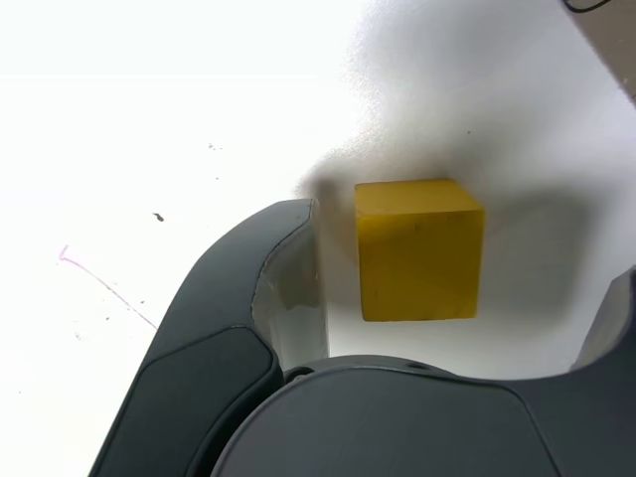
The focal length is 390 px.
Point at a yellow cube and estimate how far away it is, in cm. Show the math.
Pixel: (417, 248)
Edge pixels: (358, 251), (482, 248)
Apparent size = sqrt((482 - 358)^2 + (251 - 248)^2) = 124 px
True size: about 3.8 cm
Depth = focal length * true size / apparent size = 390 * 3.8 / 124 = 12.0 cm
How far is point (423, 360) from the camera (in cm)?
18.8
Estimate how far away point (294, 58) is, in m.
0.14
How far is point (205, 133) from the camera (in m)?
0.15
